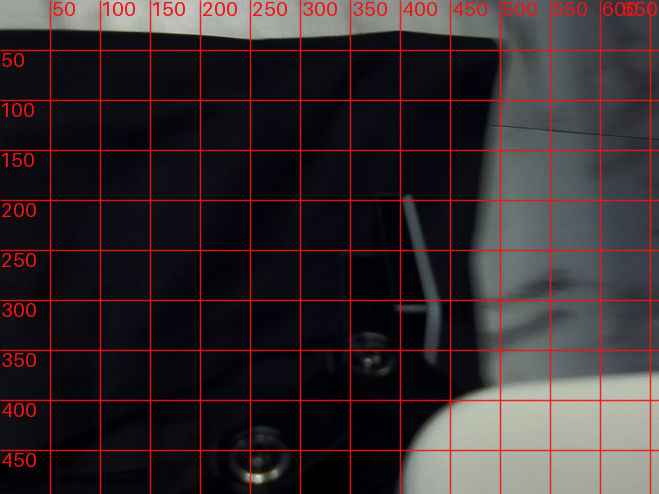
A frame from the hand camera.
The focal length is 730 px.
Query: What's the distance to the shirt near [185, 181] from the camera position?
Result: 31.2 cm.
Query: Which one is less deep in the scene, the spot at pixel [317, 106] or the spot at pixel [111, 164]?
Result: The spot at pixel [111, 164].
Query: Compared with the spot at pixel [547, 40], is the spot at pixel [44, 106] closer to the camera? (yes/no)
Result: Yes.
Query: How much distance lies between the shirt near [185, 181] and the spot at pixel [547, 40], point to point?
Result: 29.1 cm.
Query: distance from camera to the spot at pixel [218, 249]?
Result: 31.8 cm.
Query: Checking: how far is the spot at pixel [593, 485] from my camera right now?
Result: 7.1 cm.
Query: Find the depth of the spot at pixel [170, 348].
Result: 30.5 cm.
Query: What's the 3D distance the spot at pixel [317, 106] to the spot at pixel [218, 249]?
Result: 8.4 cm.
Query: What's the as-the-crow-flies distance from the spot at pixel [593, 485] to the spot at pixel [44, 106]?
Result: 27.2 cm.
